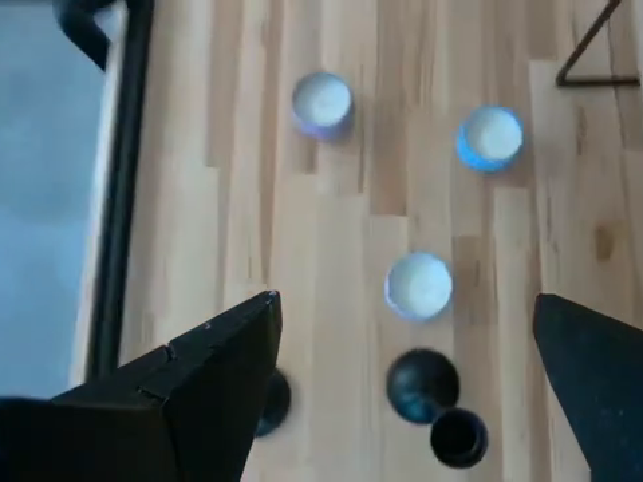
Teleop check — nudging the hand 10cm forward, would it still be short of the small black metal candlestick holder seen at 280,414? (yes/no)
yes
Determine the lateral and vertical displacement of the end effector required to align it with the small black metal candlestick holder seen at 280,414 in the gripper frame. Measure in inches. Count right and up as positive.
(-3.9, -9.1)
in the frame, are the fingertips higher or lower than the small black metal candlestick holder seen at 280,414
higher
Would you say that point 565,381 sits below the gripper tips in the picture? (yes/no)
yes
